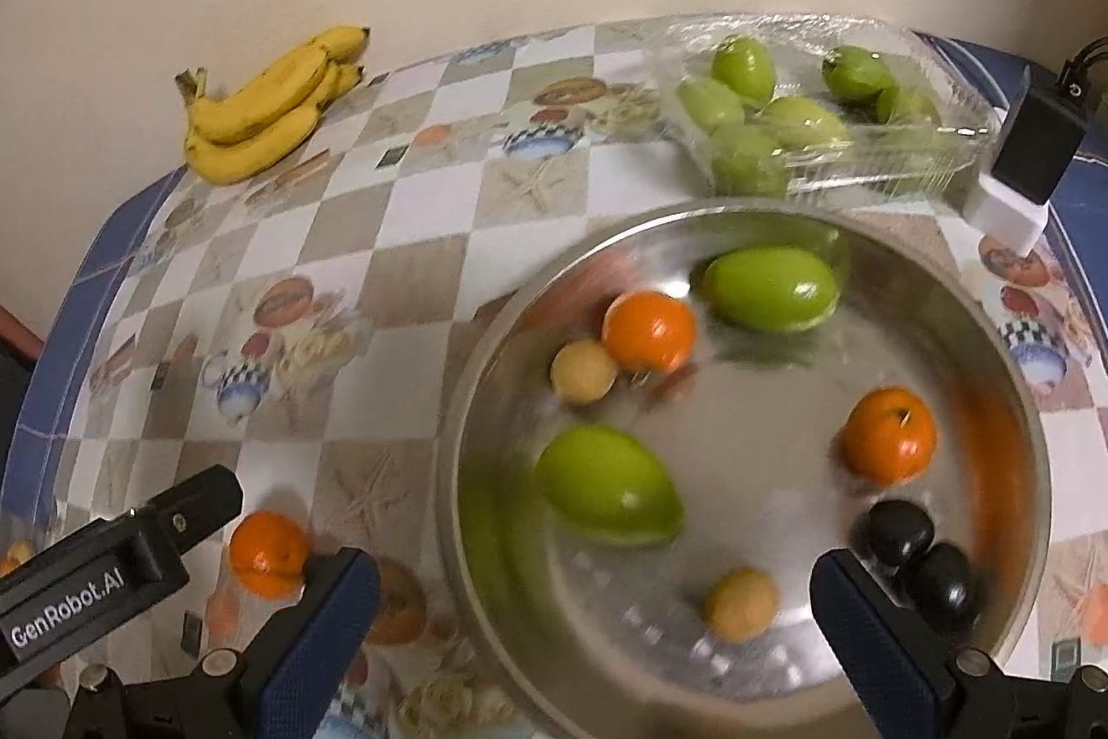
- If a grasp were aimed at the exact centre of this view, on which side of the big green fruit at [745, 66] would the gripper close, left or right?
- left
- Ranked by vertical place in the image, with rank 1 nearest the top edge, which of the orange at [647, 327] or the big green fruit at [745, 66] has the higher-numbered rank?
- the orange
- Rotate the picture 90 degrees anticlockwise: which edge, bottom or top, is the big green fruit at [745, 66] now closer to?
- top
